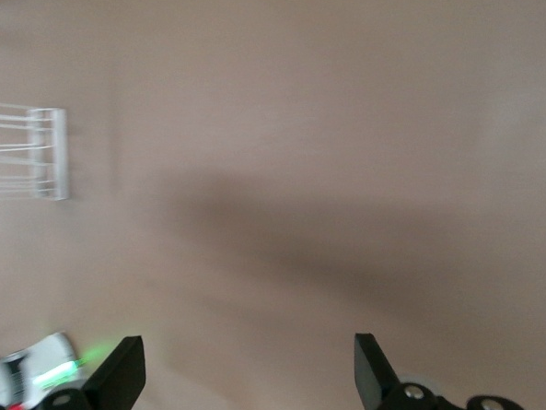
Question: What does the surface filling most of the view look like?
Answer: It's a plain, smooth, beige-brown surface with a soft, blurry shadow across it.

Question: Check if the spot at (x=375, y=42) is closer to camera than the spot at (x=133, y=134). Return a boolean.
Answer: True

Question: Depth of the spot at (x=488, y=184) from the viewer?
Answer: Approx. 0.403 m

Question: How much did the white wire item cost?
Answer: The photo doesn't show a price, so I can't tell what it cost.

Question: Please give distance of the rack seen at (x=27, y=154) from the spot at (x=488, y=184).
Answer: Approx. 1.142 m

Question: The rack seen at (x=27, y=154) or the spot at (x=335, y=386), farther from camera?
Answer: The rack seen at (x=27, y=154)

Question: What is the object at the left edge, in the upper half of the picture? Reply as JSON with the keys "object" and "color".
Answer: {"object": "wire rack", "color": "white"}

